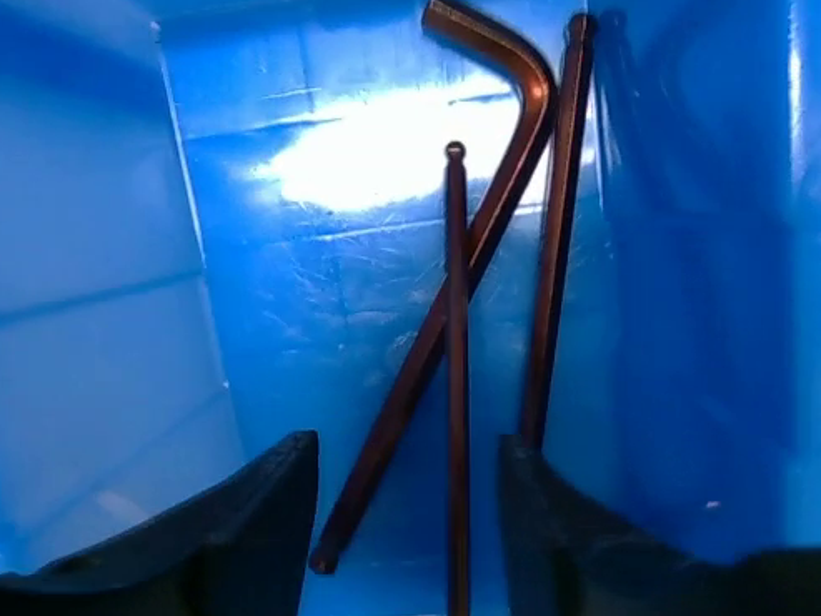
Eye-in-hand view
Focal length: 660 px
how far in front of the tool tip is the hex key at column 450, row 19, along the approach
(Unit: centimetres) About 10.6cm.
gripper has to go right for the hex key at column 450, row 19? Yep.
